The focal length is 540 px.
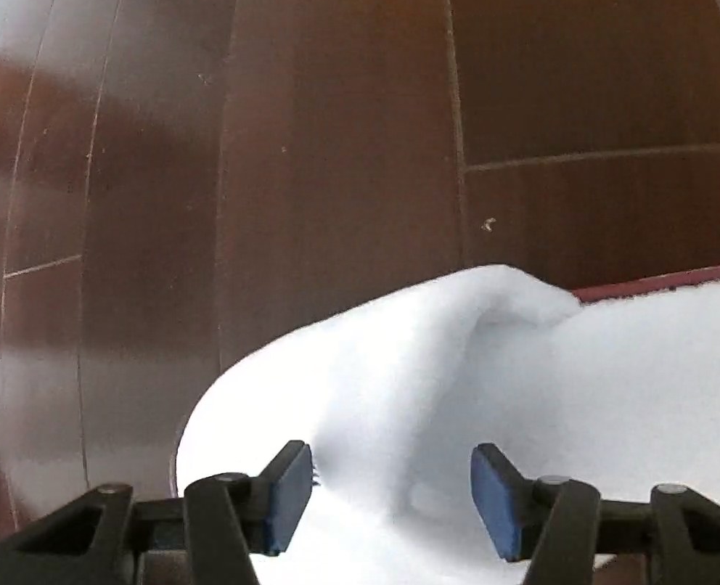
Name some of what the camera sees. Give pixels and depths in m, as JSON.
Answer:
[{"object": "white slipper", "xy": [532, 379], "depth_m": 0.178}]

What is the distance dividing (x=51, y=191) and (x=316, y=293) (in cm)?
24.7

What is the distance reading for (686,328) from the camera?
0.160 meters

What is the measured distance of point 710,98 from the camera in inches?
6.81

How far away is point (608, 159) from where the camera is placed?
0.190 meters

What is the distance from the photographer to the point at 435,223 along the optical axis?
21.8cm

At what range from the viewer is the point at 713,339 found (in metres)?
0.156

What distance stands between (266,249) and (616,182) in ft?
0.520

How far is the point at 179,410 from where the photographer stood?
0.267 metres

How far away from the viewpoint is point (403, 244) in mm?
223

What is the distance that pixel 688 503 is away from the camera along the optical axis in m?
0.074

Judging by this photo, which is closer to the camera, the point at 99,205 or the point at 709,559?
the point at 709,559

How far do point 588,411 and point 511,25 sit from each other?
0.548ft

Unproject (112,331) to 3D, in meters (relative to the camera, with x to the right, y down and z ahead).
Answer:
(-0.149, 0.021, 0.296)

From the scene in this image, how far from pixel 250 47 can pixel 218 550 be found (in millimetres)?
271

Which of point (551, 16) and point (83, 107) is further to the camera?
point (83, 107)

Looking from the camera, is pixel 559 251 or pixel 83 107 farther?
pixel 83 107

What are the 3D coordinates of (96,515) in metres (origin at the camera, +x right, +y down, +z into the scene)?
(-0.046, 0.037, 0.078)
